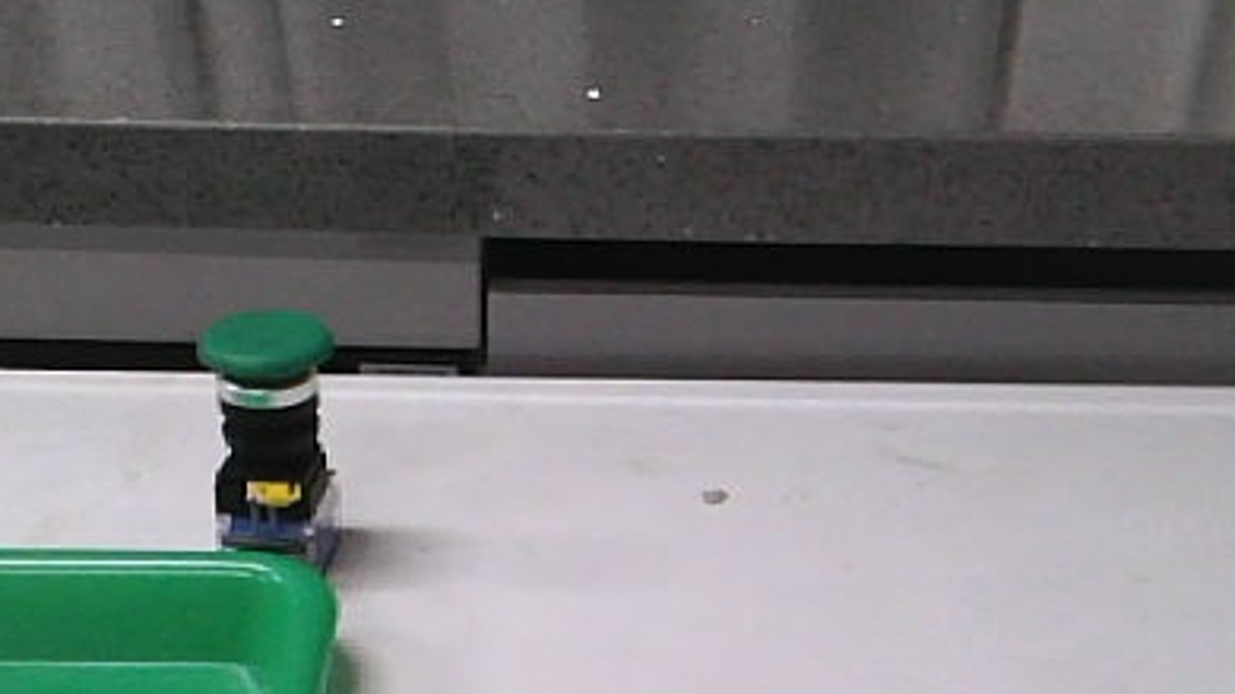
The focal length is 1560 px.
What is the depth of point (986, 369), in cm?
60.3
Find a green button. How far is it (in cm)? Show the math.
Location: (273, 343)
Opposite edges: (201, 347), (334, 347)
Size in the image = 334 - 201 = 133 px
True size: about 3.7 cm
Distance from the camera = focal length * true size / size in the image = 1560 * 3.7 / 133 = 43.4 cm
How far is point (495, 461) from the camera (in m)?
0.540
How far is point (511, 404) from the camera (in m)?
0.578
